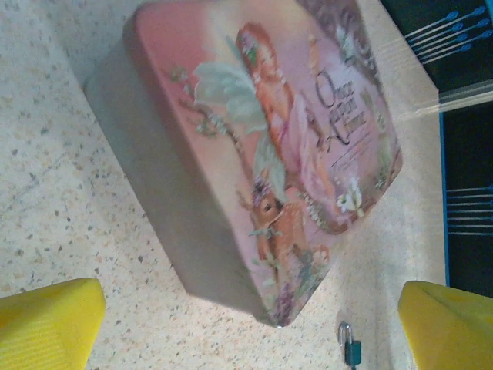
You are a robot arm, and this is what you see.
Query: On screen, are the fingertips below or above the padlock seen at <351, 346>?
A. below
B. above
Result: B
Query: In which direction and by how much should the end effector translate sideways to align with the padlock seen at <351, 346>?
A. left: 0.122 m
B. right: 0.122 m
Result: B
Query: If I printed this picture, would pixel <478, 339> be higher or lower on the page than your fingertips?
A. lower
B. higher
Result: A
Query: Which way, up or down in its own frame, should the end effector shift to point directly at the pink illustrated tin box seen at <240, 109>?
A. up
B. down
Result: A
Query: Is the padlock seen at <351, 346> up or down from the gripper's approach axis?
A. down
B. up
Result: A
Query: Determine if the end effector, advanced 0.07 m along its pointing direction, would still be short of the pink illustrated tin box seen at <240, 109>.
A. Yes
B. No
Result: A
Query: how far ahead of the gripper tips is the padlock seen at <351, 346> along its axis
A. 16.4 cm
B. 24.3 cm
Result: A
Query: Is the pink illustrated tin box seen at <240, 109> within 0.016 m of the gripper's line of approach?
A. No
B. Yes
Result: A
